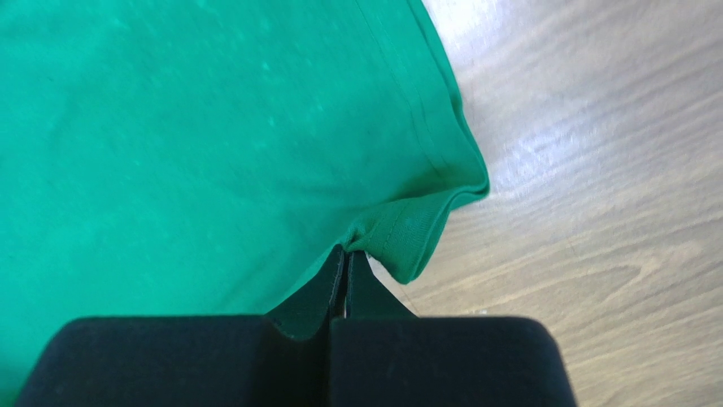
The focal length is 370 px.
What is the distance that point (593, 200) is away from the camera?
183 mm

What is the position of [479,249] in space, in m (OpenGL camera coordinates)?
(0.063, -0.024, -0.198)

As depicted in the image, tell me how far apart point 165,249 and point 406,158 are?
0.154 m

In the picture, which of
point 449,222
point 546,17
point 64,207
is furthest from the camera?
point 64,207

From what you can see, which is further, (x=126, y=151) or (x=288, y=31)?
(x=126, y=151)

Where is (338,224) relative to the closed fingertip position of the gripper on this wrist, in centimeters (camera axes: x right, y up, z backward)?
(-0.8, 1.0, -5.4)

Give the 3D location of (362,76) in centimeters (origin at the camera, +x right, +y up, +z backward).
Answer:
(0.0, 6.2, -17.6)

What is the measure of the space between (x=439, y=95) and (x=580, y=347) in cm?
16.4

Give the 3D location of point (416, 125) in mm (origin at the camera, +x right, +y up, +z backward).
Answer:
(26, 39, -181)

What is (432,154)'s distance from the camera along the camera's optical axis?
184 millimetres

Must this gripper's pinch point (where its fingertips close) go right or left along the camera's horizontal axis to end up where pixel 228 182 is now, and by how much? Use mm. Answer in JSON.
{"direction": "left", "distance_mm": 69}

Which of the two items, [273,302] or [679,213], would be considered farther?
[273,302]

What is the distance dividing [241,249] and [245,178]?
4.3 centimetres

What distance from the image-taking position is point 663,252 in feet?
0.611

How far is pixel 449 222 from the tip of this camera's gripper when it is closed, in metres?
0.070

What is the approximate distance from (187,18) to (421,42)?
113mm

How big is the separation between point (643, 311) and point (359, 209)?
16.4cm

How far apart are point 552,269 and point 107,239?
261 millimetres

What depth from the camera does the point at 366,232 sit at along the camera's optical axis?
0.175m

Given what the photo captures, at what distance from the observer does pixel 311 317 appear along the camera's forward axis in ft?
0.254

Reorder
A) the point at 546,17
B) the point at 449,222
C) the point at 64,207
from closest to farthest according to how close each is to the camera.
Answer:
the point at 546,17 < the point at 449,222 < the point at 64,207

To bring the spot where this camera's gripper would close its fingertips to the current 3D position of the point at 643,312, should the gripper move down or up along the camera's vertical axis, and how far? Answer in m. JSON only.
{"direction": "down", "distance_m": 0.038}

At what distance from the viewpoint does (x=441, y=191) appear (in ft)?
0.622

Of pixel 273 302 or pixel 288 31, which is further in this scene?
pixel 273 302

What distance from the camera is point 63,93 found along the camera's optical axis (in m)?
0.197

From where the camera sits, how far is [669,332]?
200 millimetres

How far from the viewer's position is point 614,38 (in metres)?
0.159
